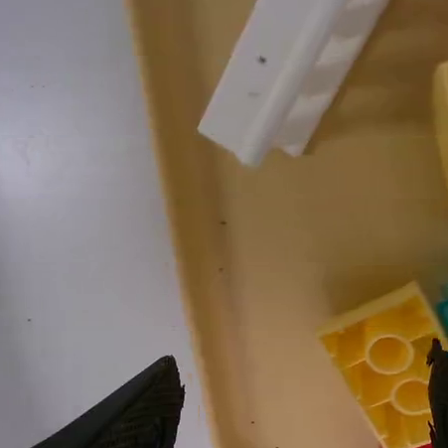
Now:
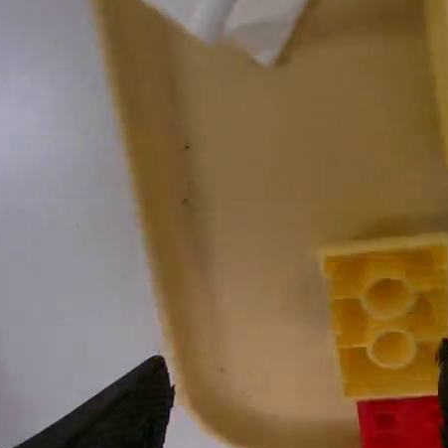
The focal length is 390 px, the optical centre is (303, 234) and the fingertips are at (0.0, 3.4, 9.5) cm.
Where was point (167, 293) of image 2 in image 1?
[206, 359]
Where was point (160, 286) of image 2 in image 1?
[199, 351]
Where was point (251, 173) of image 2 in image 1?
[280, 246]
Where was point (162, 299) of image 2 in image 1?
[202, 364]
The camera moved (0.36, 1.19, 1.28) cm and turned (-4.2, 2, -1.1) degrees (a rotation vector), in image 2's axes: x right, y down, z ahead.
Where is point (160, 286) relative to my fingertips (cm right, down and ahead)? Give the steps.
In image 1: (199, 351)
Lens distortion: small
Corrected for the turn = (199, 351) rotated by (4.2, -2, 1.1) degrees = (184, 319)
Parallax in y = 319 - 286 = 33 px
Pixels from centre = 319 - 234 = 85 px
Depth = (focal length × move down - pixels from centre × move ahead) / parallax = (390 × 1.19 - 85 × 1.28) / 33 = (464.1 - 108.8) / 33 = 355.3 / 33 = 10.8 cm
Right of the camera = (x - centre x) × depth / focal length = (160 - 303) × 10.8 / 390 = -4.0 cm
Down from the camera = (y - centre y) × depth / focal length = (286 - 234) × 10.8 / 390 = 1.4 cm
From the fingertips = (right, down, depth) - fingertips = (-4.0, 1.4, 10.8) - (0.0, 3.4, 9.5) = (-4.0, -2.0, 1.3) cm
Is that point where the fingertips would close? no
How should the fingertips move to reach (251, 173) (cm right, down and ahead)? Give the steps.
In image 1: (280, 246)
Lens distortion: small
Corrected for the turn = (280, 246) rotated by (4.2, -2, 1.1) degrees = (266, 217)
Parallax in y = 217 - 173 = 44 px
Pixels from centre = 217 - 234 = -17 px
Depth = (focal length × move down - pixels from centre × move ahead) / parallax = (390 × 1.19 - (-17) × 1.28) / 44 = (464.1 - (-21.76)) / 44 = 485.86 / 44 = 11.0 cm
Right of the camera = (x - centre x) × depth / focal length = (251 - 303) × 11.0 / 390 = -1.5 cm
Down from the camera = (y - centre y) × depth / focal length = (173 - 234) × 11.0 / 390 = -1.7 cm
From the fingertips = (right, down, depth) - fingertips = (-1.5, -1.7, 11.0) - (0.0, 3.4, 9.5) = (-1.5, -5.1, 1.5) cm
Is that point where the fingertips would close? no
